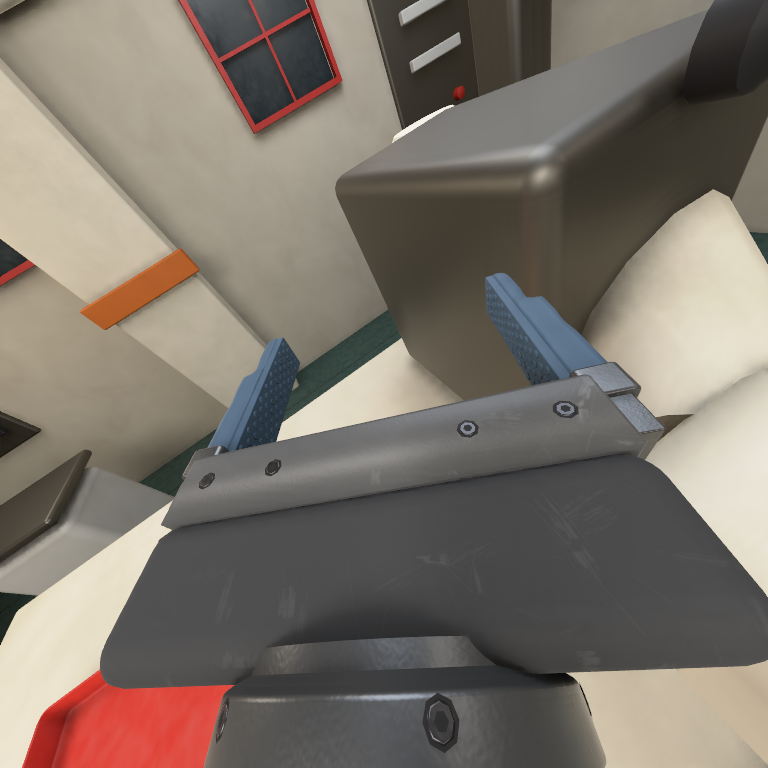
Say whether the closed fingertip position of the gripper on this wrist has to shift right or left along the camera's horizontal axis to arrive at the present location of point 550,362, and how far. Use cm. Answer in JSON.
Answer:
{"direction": "right", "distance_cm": 5.3}

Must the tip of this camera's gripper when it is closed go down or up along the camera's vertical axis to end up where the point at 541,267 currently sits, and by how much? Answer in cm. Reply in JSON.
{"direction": "up", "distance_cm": 8.2}

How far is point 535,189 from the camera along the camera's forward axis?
0.225m

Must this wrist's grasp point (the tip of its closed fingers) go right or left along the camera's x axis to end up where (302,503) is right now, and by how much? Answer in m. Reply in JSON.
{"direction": "left", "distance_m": 0.018}

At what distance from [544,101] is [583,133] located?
14.4cm

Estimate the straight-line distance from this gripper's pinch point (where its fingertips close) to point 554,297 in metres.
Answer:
0.237

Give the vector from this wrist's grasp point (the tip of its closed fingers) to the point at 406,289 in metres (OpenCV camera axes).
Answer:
(0.049, -0.169, 0.434)

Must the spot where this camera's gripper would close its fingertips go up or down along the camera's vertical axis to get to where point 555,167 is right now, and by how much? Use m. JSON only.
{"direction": "up", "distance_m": 0.137}

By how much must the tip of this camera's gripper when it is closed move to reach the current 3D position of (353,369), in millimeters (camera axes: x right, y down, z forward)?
(-275, -98, 2317)

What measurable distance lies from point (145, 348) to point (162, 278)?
716 millimetres

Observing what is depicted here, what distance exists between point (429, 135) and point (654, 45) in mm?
283

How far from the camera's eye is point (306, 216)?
2.154 metres

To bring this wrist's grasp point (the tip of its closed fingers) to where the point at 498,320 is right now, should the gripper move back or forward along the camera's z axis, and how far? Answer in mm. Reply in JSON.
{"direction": "back", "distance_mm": 25}

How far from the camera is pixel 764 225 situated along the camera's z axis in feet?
5.527

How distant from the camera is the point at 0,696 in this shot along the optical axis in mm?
733

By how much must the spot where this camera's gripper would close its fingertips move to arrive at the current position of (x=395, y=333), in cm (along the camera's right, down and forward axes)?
(10.9, -44.1, 241.2)

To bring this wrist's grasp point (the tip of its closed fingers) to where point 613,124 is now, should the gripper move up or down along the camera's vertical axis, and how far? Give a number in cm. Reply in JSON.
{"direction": "up", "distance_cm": 17.3}

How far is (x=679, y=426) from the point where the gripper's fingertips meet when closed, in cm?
25.8

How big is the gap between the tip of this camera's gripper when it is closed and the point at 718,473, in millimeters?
224

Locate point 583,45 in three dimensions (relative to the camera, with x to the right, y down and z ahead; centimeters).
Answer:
(136.3, -231.2, 186.7)
